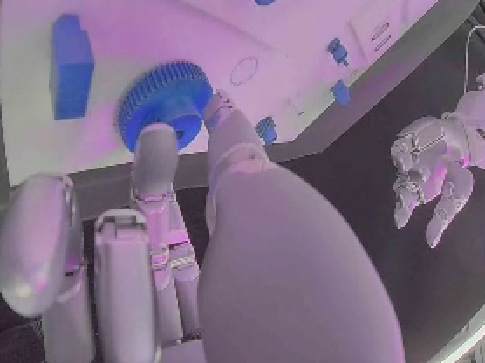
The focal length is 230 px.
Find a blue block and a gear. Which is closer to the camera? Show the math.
Blue block: pixel (72, 65), depth ≈ 5.7 cm
Gear: pixel (163, 102), depth ≈ 11.8 cm
Depths: 5.7 < 11.8
Answer: blue block
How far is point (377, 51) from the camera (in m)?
0.235
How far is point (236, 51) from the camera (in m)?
0.137
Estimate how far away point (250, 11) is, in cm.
10.0
